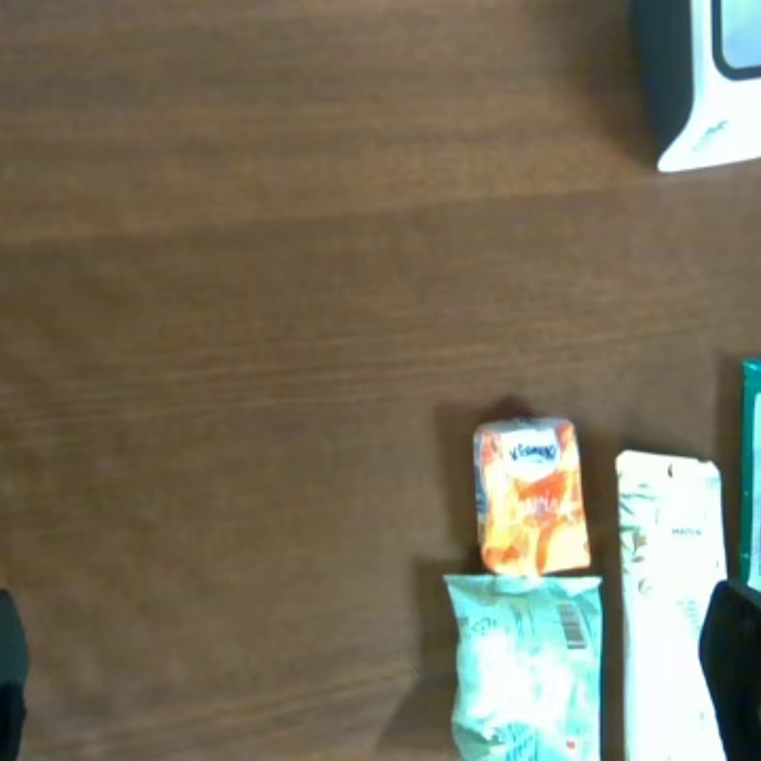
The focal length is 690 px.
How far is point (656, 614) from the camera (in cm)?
34.7
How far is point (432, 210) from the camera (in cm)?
39.1
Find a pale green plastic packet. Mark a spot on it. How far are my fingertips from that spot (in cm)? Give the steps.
Where the fingertips would meet: at (361, 624), depth ≈ 9.5 cm
Pale green plastic packet: at (527, 662), depth ≈ 33.4 cm
Forward = object depth - fingertip depth = 33.4 - 9.5 = 23.9 cm
Right of the fingertips ≈ 7.8 cm
Down from the fingertips ≈ 10.3 cm
Straight-line distance = sqrt(forward^2 + right^2 + down^2) = sqrt(23.9^2 + 7.8^2 + 10.3^2) = 27.2 cm
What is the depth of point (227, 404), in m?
0.364
